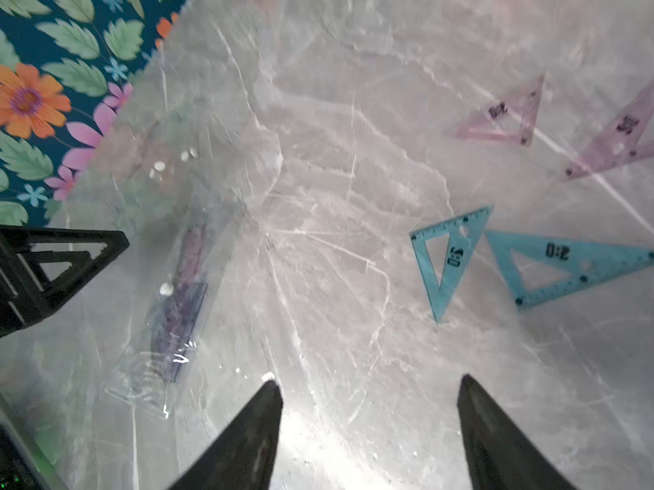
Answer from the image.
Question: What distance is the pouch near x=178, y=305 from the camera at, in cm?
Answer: 34.6

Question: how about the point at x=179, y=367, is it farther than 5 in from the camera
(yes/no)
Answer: Yes

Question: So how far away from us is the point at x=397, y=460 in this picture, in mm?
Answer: 209

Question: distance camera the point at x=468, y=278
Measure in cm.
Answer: 22.1

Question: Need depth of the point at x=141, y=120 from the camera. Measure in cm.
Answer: 49.6

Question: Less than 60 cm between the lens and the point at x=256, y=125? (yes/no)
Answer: Yes

